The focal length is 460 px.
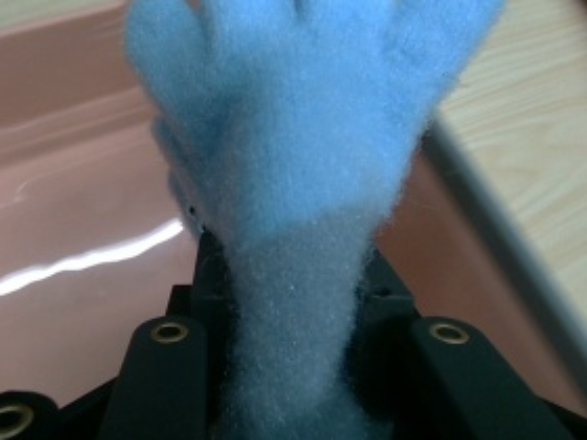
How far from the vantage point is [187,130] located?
0.297 feet

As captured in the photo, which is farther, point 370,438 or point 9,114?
point 9,114

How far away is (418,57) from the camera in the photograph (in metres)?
0.089

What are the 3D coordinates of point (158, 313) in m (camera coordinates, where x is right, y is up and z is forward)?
(-0.058, -0.040, 0.190)

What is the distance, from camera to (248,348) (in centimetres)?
7.6

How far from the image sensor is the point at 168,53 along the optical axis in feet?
0.296

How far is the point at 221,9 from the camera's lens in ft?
0.285

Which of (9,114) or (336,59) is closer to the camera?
(336,59)

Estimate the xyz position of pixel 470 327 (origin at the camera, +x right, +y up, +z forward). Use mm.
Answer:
(29, -18, 79)

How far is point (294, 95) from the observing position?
0.267 ft

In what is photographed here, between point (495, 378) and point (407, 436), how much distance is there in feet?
0.058

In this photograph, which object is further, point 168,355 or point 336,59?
point 336,59

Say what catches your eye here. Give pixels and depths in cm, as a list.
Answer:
- blue glove (300, 128): 7.9 cm

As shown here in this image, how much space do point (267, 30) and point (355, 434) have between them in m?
0.075

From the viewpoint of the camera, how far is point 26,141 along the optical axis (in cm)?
20.1

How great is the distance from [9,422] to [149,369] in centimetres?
1.9

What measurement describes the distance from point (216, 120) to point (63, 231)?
0.139 metres

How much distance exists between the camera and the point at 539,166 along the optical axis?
265mm
